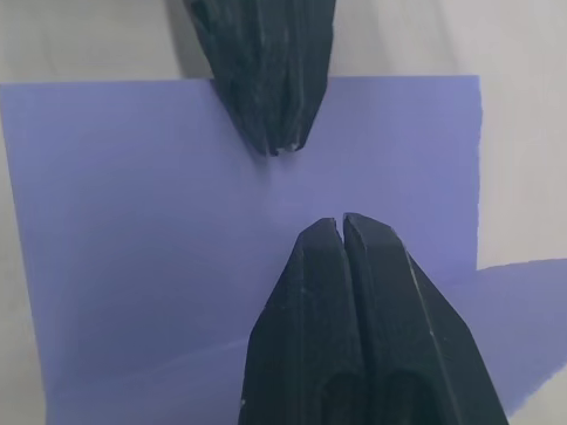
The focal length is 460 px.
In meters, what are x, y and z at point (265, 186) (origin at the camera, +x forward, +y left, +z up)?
(0.106, 0.004, 0.006)

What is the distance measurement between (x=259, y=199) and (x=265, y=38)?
1.42 inches

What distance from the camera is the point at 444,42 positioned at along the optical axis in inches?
6.10

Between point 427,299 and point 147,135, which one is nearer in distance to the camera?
point 427,299

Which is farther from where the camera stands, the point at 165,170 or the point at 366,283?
the point at 165,170

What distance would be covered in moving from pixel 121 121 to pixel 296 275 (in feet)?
0.175

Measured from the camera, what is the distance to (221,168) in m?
0.103

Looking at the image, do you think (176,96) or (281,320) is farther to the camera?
(176,96)

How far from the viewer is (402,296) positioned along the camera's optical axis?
0.066 meters

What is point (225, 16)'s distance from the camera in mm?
85

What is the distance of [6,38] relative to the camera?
10.8cm

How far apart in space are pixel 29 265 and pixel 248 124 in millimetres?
52

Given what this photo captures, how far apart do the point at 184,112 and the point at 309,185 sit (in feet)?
0.110

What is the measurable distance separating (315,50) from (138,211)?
49mm

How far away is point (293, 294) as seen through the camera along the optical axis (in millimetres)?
69

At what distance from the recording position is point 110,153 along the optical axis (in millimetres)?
94

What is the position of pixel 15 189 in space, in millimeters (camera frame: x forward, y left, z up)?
(92, 53, 5)

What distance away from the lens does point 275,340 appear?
64 mm

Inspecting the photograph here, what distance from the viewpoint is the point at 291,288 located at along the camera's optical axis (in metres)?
0.070

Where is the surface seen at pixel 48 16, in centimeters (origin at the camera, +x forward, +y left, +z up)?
(11.2, 5.8, 4.9)
